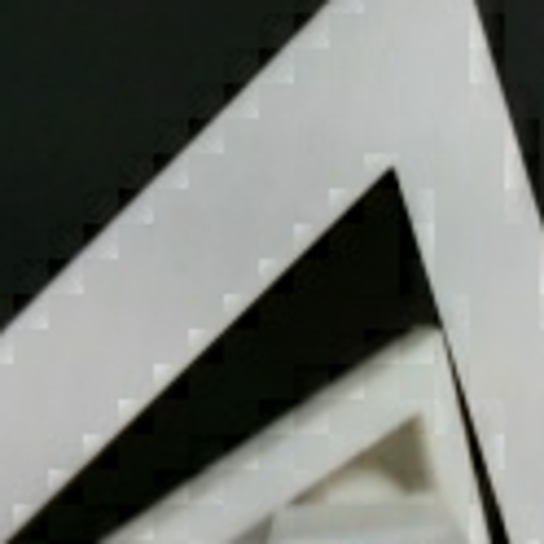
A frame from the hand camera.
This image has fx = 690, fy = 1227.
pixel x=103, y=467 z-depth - 14 cm
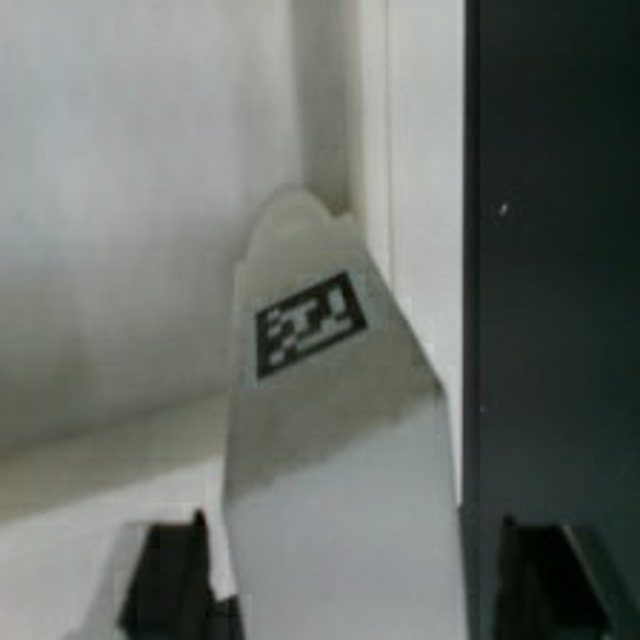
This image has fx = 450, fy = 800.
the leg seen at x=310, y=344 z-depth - 8 cm
